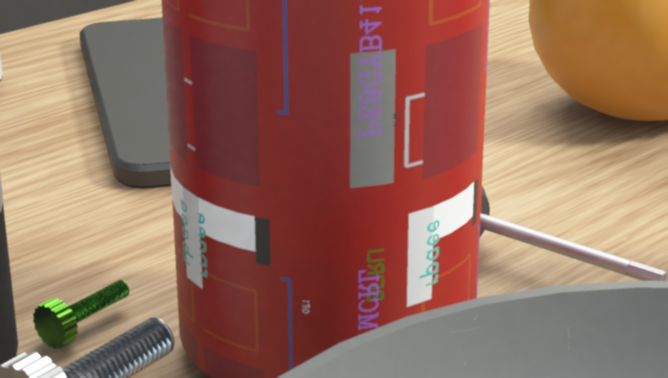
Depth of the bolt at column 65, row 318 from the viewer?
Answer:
13.9 in
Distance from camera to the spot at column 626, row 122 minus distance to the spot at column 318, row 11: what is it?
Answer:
8.4 in
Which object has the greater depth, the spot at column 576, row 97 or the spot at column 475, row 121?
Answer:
The spot at column 576, row 97
